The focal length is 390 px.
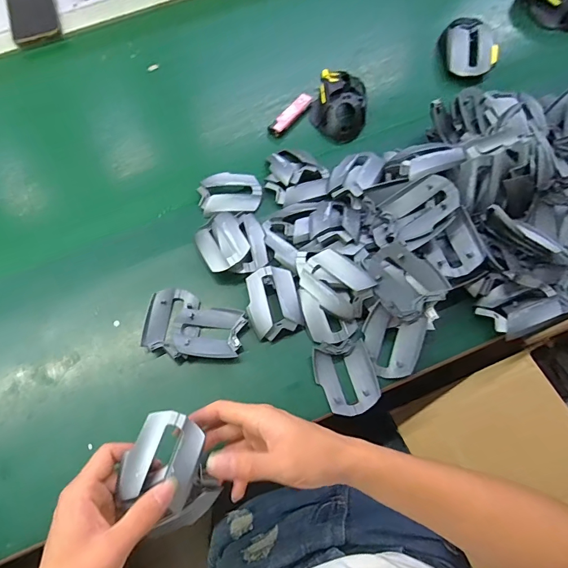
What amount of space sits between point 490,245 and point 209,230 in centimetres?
32.4

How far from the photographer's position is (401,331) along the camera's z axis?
0.43 m

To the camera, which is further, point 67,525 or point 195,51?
point 195,51

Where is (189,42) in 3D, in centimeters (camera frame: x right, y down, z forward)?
(-15.0, -37.3, 62.8)

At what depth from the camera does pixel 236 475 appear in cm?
28.0

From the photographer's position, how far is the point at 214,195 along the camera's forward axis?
19.34 inches

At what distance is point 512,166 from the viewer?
0.46 m

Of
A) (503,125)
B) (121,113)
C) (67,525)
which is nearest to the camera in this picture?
(67,525)

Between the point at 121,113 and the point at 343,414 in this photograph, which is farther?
the point at 121,113

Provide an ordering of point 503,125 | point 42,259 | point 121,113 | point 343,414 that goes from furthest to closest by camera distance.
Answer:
point 121,113
point 503,125
point 42,259
point 343,414

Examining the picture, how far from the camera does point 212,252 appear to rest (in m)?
0.45

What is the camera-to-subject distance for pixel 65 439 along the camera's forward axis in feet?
1.25

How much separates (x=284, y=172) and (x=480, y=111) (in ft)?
0.92

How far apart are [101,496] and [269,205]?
363mm

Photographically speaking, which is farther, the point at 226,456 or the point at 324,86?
the point at 324,86

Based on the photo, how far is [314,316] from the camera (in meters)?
0.44

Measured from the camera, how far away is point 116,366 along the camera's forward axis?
16.30 inches

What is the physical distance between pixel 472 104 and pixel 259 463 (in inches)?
21.05

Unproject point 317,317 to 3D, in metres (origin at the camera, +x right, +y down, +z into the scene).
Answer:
(0.035, 0.039, 0.439)

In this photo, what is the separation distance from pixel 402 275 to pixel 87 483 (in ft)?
1.19

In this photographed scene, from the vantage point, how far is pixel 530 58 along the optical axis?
2.333 ft

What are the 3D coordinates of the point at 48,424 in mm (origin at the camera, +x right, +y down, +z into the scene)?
(-253, 151, 384)

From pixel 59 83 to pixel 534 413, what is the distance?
78.4 centimetres
